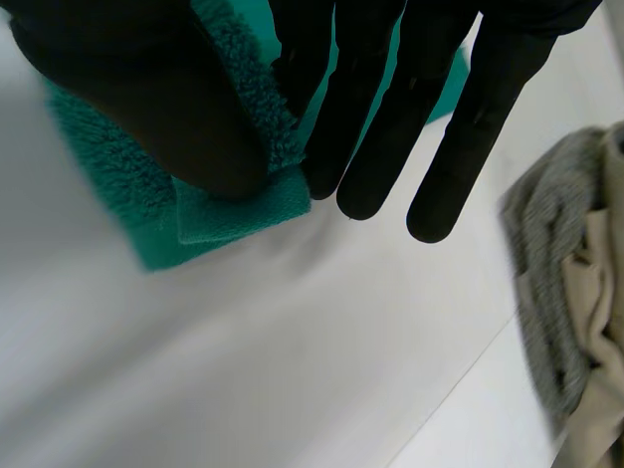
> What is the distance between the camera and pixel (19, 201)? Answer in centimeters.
Measured from the camera, pixel (19, 201) is 13.6 centimetres away.
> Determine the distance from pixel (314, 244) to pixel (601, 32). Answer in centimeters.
Pixel (601, 32) lies at a distance from pixel (314, 244) of about 55.4 centimetres.
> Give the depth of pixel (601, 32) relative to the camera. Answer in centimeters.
The camera is separated from pixel (601, 32) by 50.9 centimetres.
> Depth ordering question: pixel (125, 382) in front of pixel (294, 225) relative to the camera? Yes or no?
yes
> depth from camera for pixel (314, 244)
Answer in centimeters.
The estimated depth of pixel (314, 244) from the camera is 20.7 centimetres.
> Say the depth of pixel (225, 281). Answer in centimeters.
The range from the camera to pixel (225, 281) is 17.7 centimetres.
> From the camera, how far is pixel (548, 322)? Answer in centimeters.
The distance from the camera to pixel (548, 322) is 29.7 centimetres.
